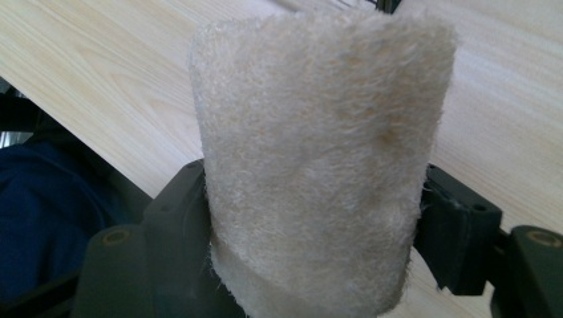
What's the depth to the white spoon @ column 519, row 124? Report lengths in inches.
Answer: Not found
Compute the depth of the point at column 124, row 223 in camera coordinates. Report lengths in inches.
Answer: 12.7 inches
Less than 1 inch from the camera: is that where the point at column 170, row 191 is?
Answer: No
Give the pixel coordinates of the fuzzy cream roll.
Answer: column 319, row 159
